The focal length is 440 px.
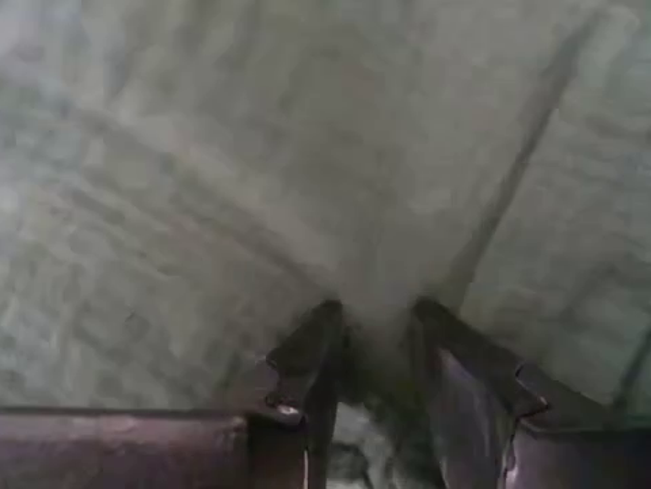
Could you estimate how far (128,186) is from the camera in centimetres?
10.8

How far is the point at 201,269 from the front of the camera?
10.9cm

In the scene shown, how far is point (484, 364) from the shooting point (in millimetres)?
72

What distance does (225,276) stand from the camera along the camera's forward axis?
10.8cm

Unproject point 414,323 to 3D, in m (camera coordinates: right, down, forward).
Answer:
(0.020, 0.018, 0.099)

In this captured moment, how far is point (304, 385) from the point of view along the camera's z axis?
65mm

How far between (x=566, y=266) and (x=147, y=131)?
102 mm

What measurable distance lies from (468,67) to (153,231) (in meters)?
0.083

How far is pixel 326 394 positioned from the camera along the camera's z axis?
77 millimetres

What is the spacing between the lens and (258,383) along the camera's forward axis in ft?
0.215

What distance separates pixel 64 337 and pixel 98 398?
0.71 inches

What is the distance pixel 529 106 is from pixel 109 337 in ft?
0.377

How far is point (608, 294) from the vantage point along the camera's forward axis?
0.320 ft

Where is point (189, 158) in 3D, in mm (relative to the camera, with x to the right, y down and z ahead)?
(-32, -20, 104)

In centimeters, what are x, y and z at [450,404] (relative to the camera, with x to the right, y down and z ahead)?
(2.2, 2.9, 7.8)

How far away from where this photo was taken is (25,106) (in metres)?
0.109

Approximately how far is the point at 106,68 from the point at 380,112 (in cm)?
6.7
